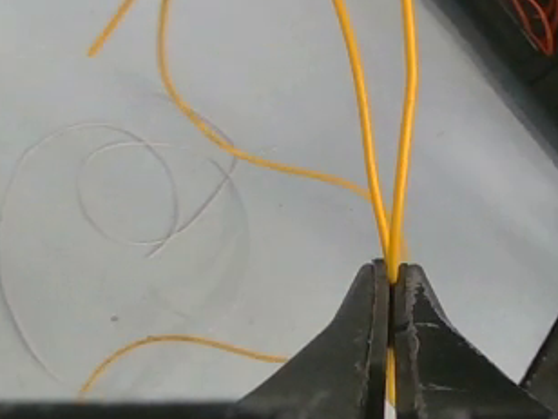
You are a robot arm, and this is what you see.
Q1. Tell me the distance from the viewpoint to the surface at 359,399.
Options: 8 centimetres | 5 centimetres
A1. 8 centimetres

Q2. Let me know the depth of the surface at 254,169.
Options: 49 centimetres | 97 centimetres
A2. 49 centimetres

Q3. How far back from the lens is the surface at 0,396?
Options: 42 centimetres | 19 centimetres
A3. 42 centimetres

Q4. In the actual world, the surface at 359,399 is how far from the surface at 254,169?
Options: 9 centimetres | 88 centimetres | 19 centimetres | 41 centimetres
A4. 41 centimetres

